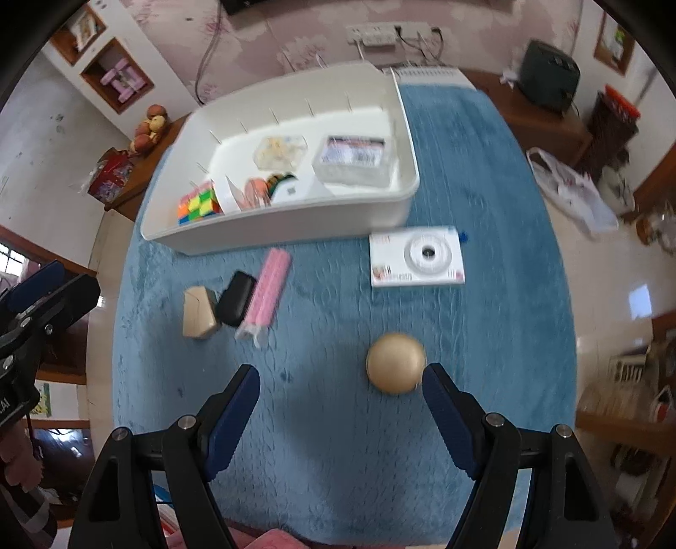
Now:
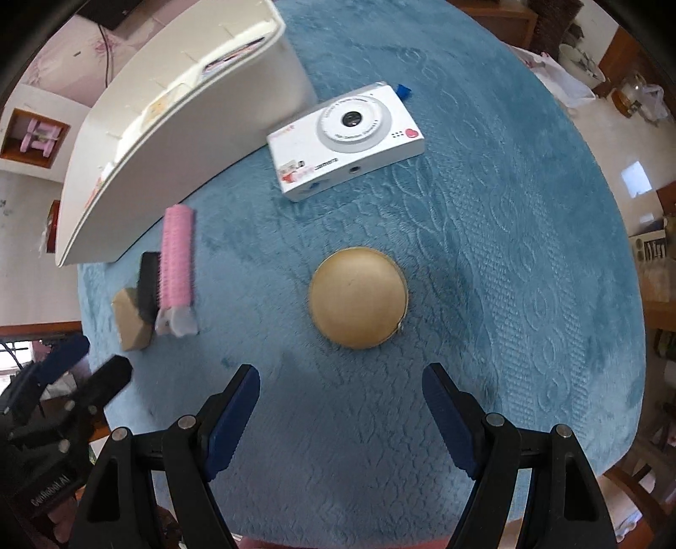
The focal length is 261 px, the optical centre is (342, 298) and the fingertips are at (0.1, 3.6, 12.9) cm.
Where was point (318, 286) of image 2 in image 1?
[374, 350]
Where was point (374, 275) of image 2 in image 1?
[409, 352]
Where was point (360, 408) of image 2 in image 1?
[373, 430]
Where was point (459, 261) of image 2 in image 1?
[459, 358]
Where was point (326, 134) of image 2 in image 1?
[410, 257]
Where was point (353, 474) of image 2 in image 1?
[350, 476]
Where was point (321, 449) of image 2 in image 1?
[335, 452]
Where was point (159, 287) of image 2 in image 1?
[248, 304]
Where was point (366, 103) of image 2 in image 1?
[440, 244]
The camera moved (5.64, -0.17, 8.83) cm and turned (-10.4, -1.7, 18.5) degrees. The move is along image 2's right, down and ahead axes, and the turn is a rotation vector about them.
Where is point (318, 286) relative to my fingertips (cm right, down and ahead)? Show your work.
Match in image 1: (374, 350)
Lens distortion: small
Corrected for the turn = (374, 350) rotated by (10.4, 1.7, -18.5) degrees = (388, 289)
Disparity in x = 388 − 318 = 70 px
Pixels from centre = 388 − 342 = 46 px
Depth = (focal length × move right − pixels from centre × move ahead) ÷ disparity = (261 × 5.64 − 46 × 8.83) ÷ 70 = (1472.04 − 406.18) ÷ 70 = 1065.86 ÷ 70 = 15.2 cm
Right of the camera = (x − centre x) × depth ÷ focal length = (318 − 342) × 15.2 ÷ 261 = -1.4 cm
Down from the camera = (y − centre y) × depth ÷ focal length = (286 − 298) × 15.2 ÷ 261 = -0.7 cm
From the fingertips = (right, down, depth) − fingertips = (-1.4, -0.7, 15.2) − (0.1, 3.6, 12.9) = (-1.5, -4.3, 2.3) cm
Between the fingers? no
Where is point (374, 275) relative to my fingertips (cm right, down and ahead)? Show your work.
Match in image 1: (409, 352)
Lens distortion: too large to triangulate
Estimated depth ≈ 13.3 cm
Right of the camera = (x − centre x) × depth ÷ focal length = (374 − 342) × 13.3 ÷ 261 = 1.6 cm
Down from the camera = (y − centre y) × depth ÷ focal length = (275 − 298) × 13.3 ÷ 261 = -1.2 cm
From the fingertips = (right, down, depth) − fingertips = (1.6, -1.2, 13.3) − (0.1, 3.6, 12.9) = (1.5, -4.8, 0.4) cm
Between the fingers? no
